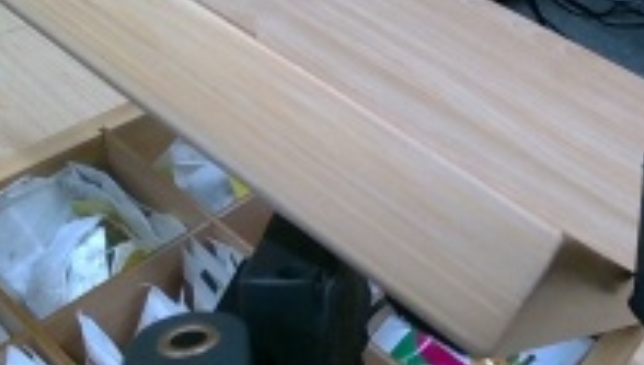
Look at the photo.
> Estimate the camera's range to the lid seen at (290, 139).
3.1 inches.
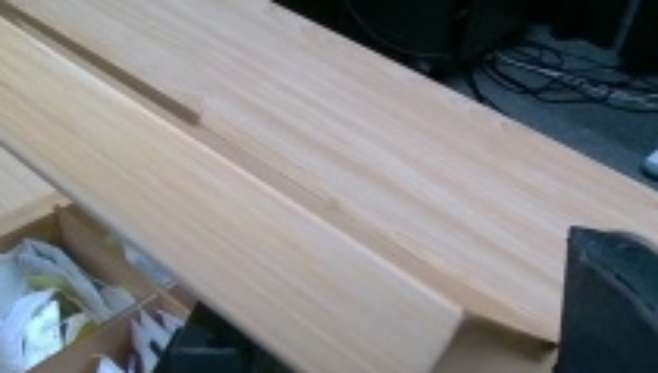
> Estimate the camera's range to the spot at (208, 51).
22.9 inches.
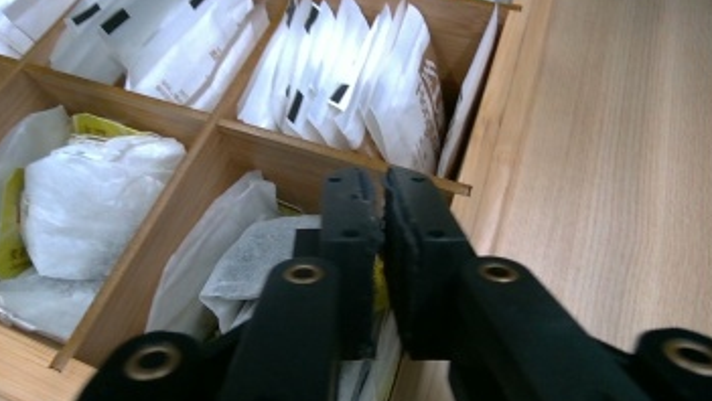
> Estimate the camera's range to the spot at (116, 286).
4.0 inches.
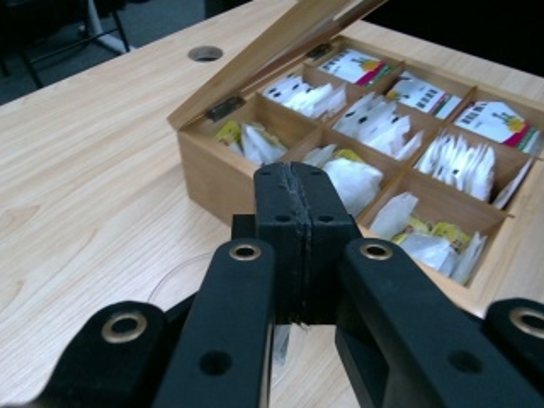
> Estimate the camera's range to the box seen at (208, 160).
10.7 inches.
